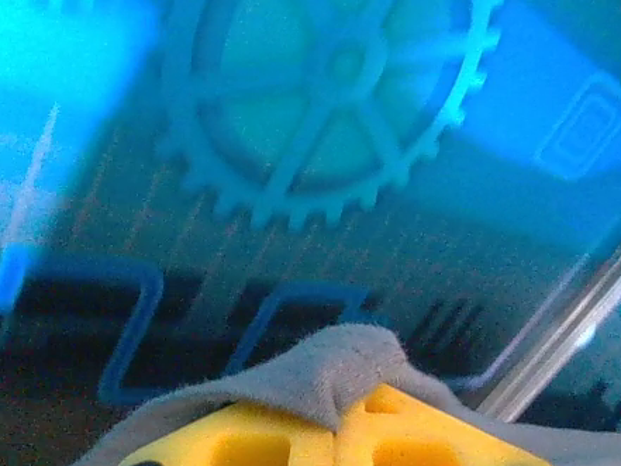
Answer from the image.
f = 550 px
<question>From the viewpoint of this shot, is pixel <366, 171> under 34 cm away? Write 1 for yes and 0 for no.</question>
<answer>0</answer>
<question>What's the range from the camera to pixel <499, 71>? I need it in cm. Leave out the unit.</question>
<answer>46.0</answer>
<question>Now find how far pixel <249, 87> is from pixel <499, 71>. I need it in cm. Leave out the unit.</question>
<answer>22.9</answer>
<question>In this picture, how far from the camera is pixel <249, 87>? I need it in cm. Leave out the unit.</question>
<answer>36.3</answer>
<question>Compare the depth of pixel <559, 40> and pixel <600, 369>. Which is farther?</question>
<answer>pixel <600, 369></answer>
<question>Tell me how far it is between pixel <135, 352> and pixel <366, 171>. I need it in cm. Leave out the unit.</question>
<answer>24.5</answer>
